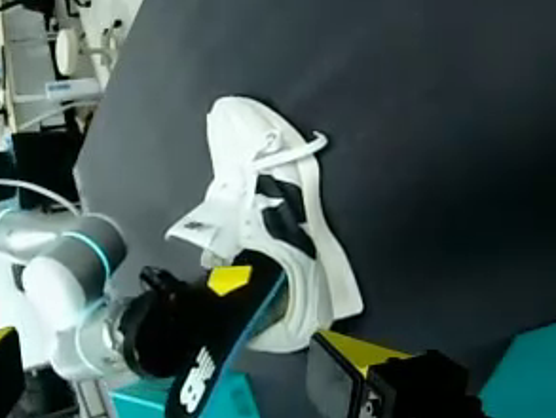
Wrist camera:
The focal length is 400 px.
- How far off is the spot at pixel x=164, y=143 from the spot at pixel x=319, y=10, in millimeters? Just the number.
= 392
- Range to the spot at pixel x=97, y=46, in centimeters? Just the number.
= 285.0
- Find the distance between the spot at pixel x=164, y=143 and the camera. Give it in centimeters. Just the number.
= 66.4
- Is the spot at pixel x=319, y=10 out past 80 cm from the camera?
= no
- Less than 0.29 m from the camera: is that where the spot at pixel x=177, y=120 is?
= no
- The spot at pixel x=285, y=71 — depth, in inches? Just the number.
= 16.7
